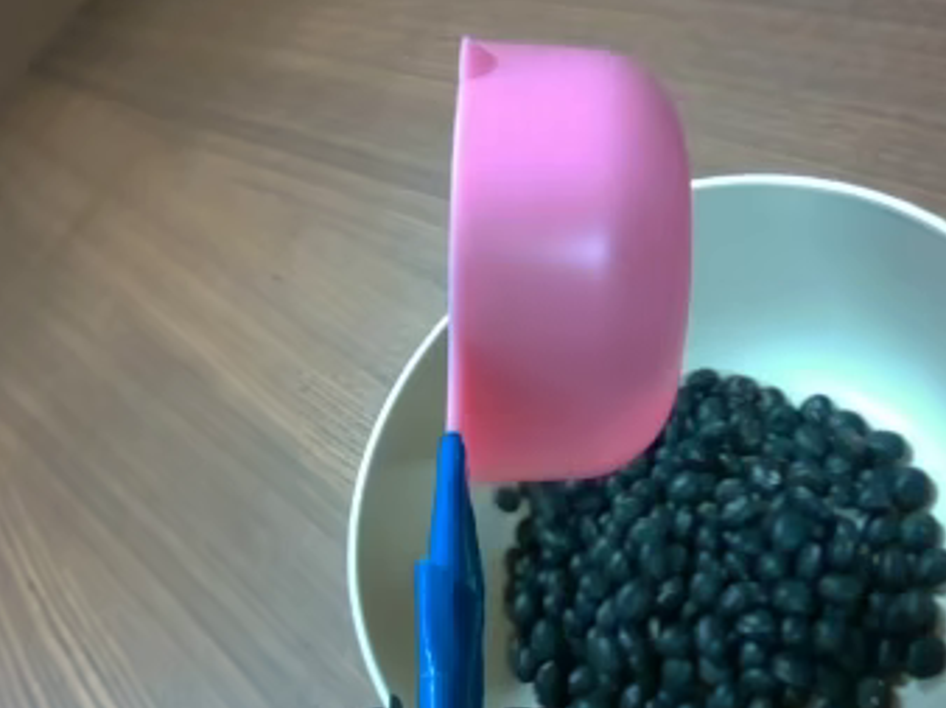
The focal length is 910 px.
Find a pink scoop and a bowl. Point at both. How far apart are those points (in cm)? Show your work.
Pink scoop: at (572, 200), depth ≈ 12.4 cm
Bowl: at (857, 303), depth ≈ 23.3 cm
Difference in the image plane ≈ 8.7 cm
Depth difference = 23.3 - 12.4 = 10.9 cm
Distance = √(difference in the image plane² + depth difference²) = √(8.7² + 10.9²) = 13.9 cm
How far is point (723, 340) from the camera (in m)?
0.264
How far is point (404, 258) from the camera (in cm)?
43.2
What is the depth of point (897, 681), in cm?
21.9
